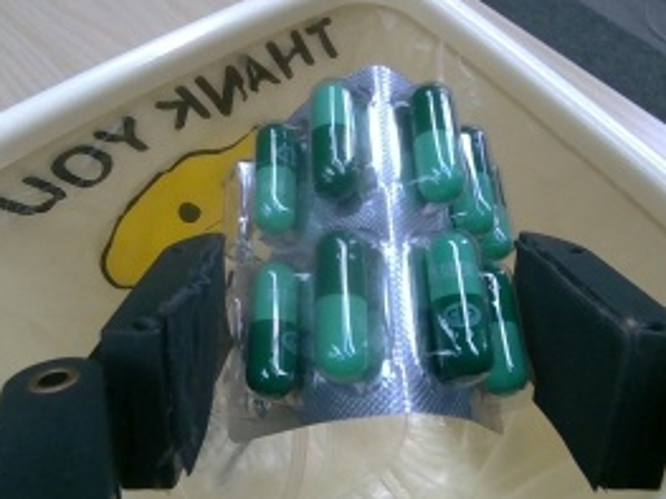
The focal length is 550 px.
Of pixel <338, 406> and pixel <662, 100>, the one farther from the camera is pixel <662, 100>.
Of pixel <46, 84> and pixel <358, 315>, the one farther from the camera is pixel <46, 84>.
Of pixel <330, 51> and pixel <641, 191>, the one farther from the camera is pixel <330, 51>.
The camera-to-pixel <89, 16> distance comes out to 371 mm.
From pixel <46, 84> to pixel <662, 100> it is 1351 mm.
